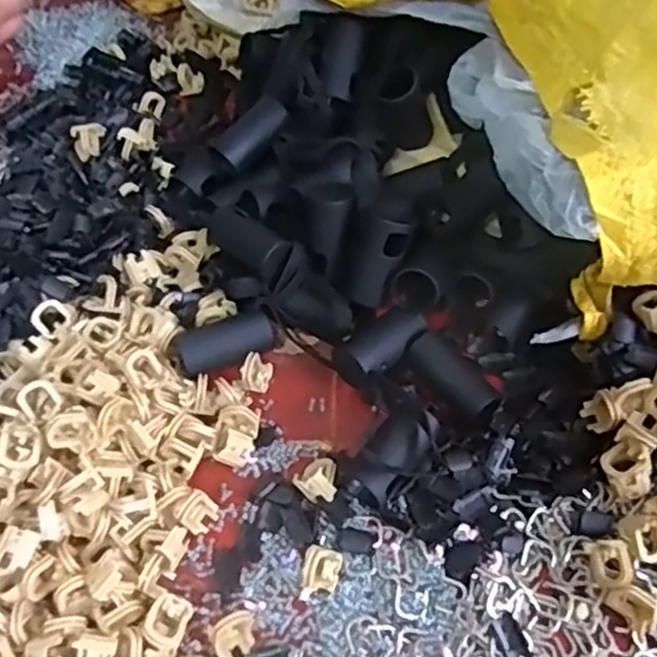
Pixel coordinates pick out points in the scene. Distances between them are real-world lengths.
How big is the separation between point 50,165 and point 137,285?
0.132m

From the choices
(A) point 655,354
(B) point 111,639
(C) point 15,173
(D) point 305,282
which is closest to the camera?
(B) point 111,639

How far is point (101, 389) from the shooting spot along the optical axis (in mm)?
410

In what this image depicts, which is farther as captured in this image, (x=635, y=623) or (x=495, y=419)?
(x=495, y=419)

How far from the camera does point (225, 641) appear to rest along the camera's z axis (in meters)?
0.369

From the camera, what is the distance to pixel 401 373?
45.6 centimetres

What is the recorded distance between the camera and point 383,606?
37.8cm

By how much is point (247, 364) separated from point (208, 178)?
6.38 inches

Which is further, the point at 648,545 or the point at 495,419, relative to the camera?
the point at 495,419

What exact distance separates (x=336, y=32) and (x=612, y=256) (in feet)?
0.857

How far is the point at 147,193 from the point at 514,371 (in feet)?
1.001

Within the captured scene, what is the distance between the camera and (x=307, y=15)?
50.1cm

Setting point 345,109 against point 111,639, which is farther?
point 345,109

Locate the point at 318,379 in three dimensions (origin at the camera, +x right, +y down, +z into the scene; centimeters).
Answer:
(-0.6, 3.4, 46.3)

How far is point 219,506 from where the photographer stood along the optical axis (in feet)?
1.363

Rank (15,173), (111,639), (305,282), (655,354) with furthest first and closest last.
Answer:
(15,173)
(305,282)
(655,354)
(111,639)

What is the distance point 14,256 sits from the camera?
0.469 m

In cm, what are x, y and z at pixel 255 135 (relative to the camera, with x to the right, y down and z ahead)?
(-5.4, -14.2, 51.4)

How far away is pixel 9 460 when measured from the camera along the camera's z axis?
389 millimetres

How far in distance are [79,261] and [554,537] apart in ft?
1.138

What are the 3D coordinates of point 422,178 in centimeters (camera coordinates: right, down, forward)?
(6.5, -10.3, 47.7)

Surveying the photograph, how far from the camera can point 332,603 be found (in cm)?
37.9

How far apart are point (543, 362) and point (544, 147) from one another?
0.489 ft
